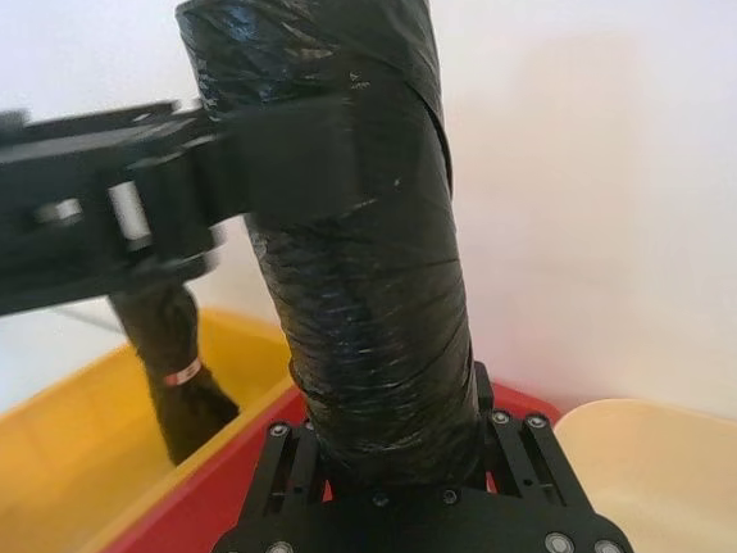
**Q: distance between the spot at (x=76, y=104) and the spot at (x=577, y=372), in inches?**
20 in or so.

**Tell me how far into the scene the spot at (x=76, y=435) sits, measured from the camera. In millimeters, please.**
Its depth is about 416 mm.

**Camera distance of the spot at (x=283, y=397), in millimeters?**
About 360 mm.

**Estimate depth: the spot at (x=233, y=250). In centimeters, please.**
Close to 46 cm.

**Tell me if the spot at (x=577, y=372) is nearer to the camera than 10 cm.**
No

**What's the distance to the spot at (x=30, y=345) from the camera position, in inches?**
The spot at (x=30, y=345) sits about 24 in away.

